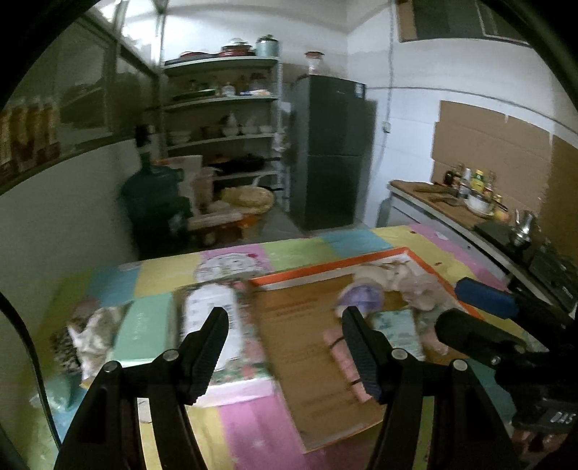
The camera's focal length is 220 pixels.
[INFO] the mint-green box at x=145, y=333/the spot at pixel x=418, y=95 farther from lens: spot at pixel x=418, y=95
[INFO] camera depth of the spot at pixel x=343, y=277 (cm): 34.8
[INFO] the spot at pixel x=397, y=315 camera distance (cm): 23.8
